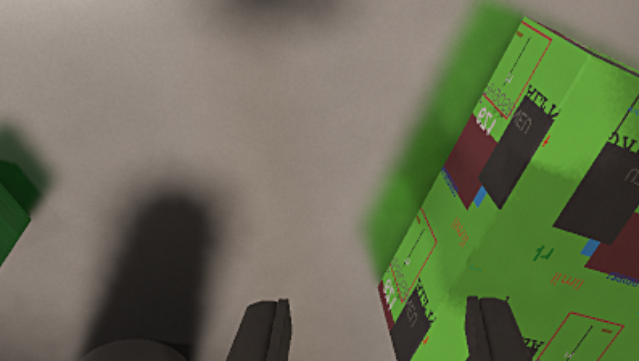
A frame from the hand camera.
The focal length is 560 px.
distance from camera to the box located at (615, 234)?
Roughly 6.8 inches.

distance from camera to the spot at (140, 247)?
Roughly 8.4 inches.

distance from camera to the spot at (267, 95)?
Roughly 7.4 inches.

distance from camera to the spot at (36, 199)?
Roughly 7.9 inches.

